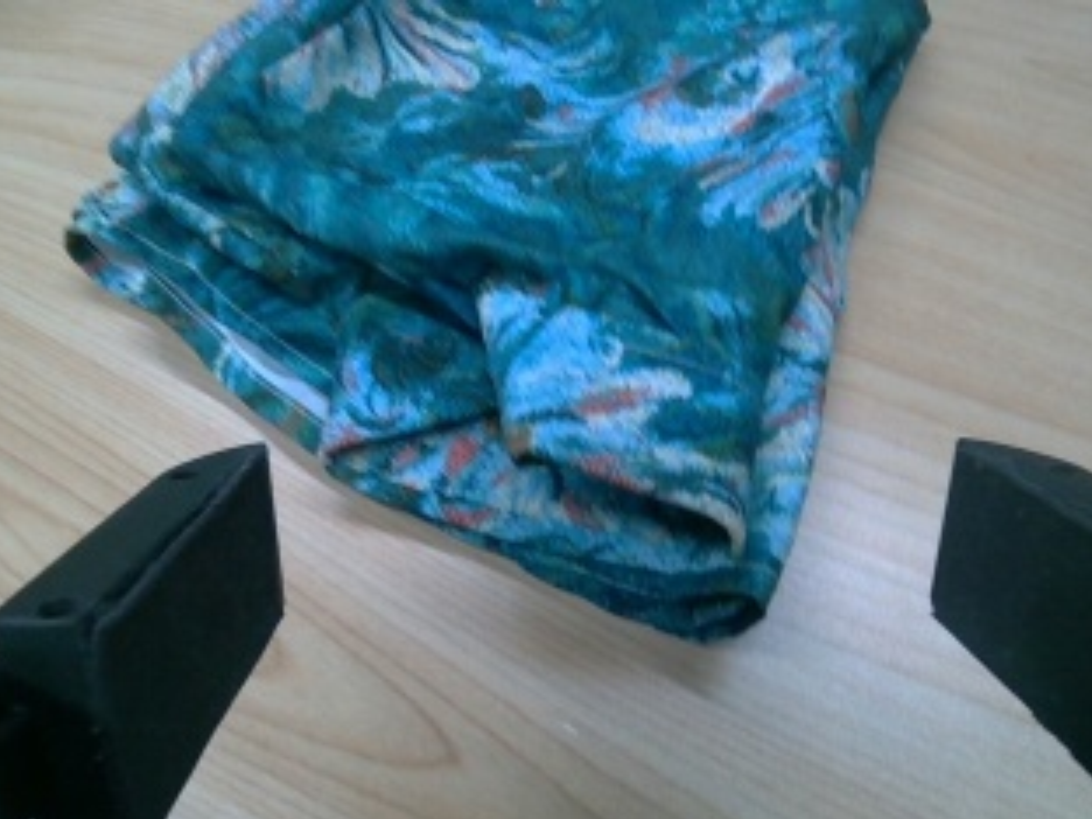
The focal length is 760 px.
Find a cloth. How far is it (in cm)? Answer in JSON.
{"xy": [502, 351], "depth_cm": 14.3}
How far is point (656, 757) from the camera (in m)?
0.143
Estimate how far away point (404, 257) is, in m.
0.163
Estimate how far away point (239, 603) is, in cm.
8.1
